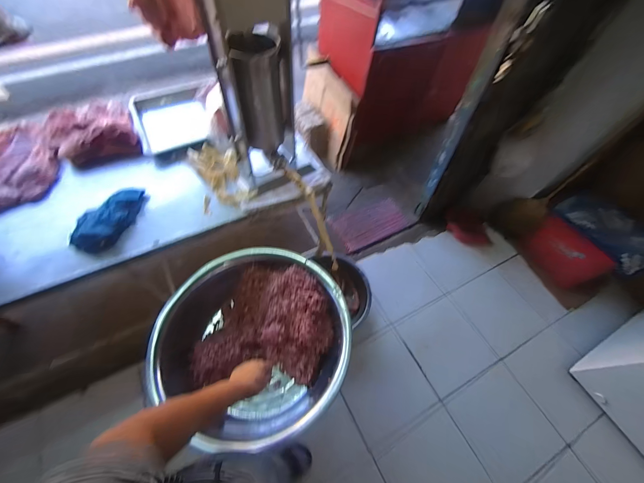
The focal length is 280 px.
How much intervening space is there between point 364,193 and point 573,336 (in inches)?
55.49

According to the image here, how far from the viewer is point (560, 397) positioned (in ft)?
4.39

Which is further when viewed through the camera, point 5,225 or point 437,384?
point 437,384

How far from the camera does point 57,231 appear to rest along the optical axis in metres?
0.96

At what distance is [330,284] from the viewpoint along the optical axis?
36.19 inches

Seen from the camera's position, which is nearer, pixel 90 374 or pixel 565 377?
pixel 90 374

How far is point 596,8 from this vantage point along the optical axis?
94.4 cm

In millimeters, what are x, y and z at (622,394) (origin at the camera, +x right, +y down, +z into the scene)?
(1277, 650, 1174)

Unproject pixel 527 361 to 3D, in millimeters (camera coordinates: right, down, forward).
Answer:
(1074, 625, 1440)

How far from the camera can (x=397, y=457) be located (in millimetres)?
1182

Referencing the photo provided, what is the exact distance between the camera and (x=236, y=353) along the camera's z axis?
91.0 centimetres

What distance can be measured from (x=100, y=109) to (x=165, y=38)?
453 mm

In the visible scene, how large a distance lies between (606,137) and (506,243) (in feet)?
2.27

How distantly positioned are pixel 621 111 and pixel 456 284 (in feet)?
3.34

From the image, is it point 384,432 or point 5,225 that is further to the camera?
point 384,432

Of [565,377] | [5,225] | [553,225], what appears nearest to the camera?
[5,225]

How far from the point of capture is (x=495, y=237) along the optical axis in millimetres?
1721

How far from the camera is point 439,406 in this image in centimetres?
127.4

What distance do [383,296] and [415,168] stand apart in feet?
3.34

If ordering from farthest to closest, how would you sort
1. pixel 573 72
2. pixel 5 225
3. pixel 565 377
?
pixel 565 377 → pixel 573 72 → pixel 5 225

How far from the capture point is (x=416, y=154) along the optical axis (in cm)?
197.1

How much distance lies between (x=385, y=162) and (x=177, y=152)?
1.42m

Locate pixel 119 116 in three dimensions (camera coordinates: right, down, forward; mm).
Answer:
(-815, -502, 1110)
